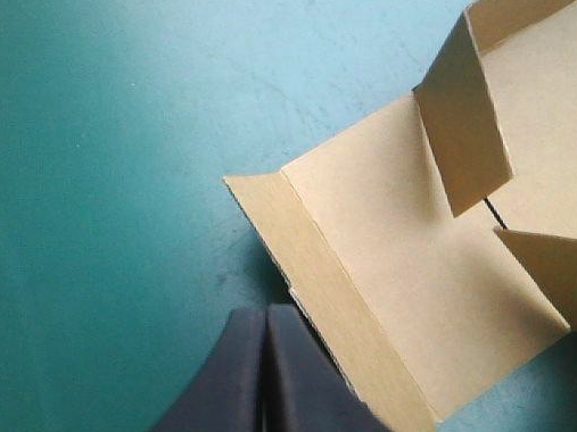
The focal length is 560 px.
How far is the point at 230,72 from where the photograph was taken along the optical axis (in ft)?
1.265

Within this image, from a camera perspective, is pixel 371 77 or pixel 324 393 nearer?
pixel 324 393

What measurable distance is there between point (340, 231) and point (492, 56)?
0.152m

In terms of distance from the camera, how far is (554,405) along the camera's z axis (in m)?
0.344

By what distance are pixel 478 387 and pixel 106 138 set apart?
0.279 metres

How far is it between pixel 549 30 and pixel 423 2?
0.278 feet

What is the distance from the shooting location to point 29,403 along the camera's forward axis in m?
0.329

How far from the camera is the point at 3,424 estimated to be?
325mm

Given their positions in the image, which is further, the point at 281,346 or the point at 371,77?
the point at 371,77

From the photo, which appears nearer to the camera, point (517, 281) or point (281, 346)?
point (281, 346)

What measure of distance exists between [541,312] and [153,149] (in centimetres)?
26.2

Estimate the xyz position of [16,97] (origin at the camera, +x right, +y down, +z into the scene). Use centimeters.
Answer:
(-18.5, -8.1, 37.5)

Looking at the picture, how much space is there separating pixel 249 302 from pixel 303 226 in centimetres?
6.0

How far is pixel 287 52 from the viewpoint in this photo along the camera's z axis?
0.392 metres

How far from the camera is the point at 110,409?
0.330 metres

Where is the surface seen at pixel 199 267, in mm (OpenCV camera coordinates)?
(-56, 33, 352)

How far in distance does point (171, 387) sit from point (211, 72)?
0.683 ft

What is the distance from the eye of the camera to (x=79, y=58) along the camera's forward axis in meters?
0.384

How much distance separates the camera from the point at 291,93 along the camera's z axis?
384 millimetres

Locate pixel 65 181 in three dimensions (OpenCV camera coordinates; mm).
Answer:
(-146, -23, 362)

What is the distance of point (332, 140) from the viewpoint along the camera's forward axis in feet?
1.216
